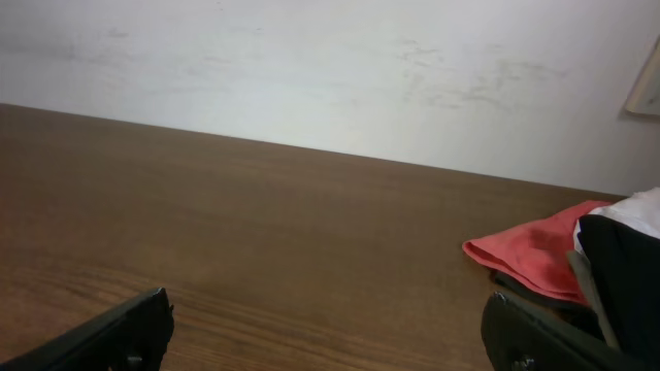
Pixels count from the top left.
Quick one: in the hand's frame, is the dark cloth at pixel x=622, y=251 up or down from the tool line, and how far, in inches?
Down by 5.3 inches.
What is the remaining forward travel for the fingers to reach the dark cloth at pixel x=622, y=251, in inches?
8.4 inches.
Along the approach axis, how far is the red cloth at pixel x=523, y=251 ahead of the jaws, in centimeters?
25.3 centimeters.
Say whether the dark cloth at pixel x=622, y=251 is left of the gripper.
No.
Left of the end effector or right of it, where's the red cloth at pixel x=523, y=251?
Right.
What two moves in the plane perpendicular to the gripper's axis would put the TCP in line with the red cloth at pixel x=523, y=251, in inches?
Right by 9.0 inches, down by 6.5 inches.
